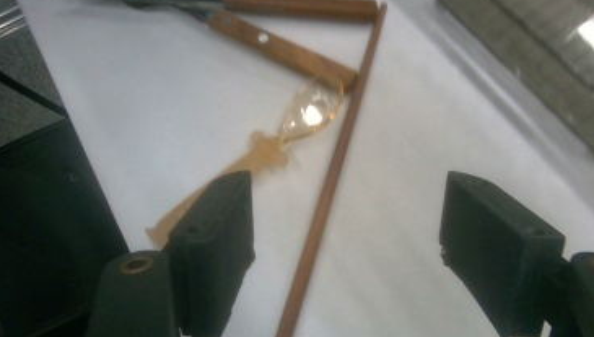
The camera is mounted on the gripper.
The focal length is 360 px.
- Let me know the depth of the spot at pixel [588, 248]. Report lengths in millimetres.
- Approximately 175 millimetres.
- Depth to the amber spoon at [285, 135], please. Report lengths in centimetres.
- 20.1 centimetres or so.
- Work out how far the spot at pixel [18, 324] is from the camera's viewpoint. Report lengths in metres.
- It's roughly 0.188 metres from the lens.
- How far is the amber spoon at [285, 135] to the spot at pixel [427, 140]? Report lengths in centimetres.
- Estimated: 8.1 centimetres.
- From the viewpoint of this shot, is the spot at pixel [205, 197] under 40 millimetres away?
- No
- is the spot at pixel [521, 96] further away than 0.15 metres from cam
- Yes
